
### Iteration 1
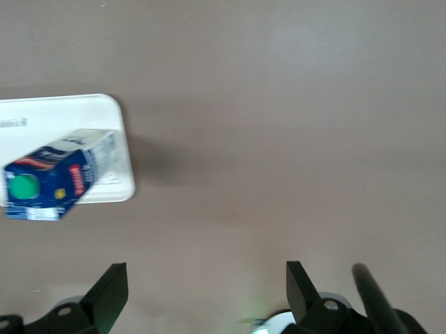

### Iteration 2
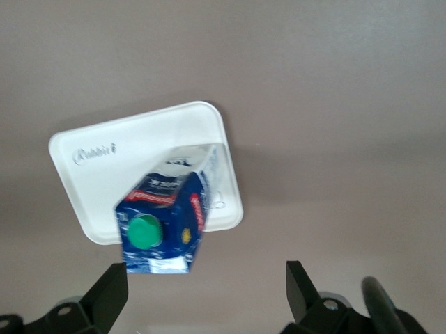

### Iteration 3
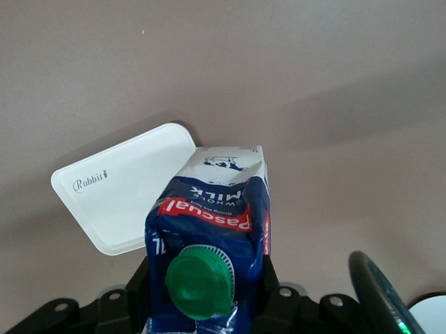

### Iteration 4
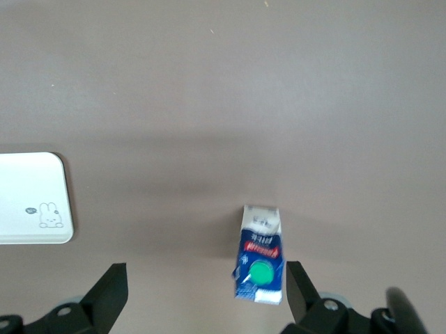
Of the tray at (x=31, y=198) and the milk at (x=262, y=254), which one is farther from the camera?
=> Looks like the tray.
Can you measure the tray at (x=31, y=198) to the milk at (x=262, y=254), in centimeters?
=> Best guess: 55.4 cm.
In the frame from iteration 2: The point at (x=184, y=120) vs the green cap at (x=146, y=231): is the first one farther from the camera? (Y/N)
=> Y.
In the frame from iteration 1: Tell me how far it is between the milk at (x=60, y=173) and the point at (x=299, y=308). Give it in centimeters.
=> 35.4 cm or so.
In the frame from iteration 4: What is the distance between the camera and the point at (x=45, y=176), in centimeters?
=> Somewhere near 60.9 cm.
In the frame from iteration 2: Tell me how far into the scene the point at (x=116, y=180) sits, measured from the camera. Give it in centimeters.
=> Roughly 47.1 cm from the viewpoint.
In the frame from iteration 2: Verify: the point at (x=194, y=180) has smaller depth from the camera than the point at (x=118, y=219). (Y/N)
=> N.
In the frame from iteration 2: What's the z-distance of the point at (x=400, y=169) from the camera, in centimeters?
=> Around 40.5 cm.
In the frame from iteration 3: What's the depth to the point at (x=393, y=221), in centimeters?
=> Roughly 51.3 cm from the viewpoint.
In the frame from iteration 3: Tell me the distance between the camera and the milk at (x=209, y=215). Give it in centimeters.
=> That's 13.6 cm.
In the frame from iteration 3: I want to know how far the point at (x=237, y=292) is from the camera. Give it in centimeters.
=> That's 12.1 cm.
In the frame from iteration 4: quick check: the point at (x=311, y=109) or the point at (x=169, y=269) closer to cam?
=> The point at (x=311, y=109) sits closer.
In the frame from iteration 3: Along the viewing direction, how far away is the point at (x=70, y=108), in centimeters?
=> About 47.8 cm from the camera.
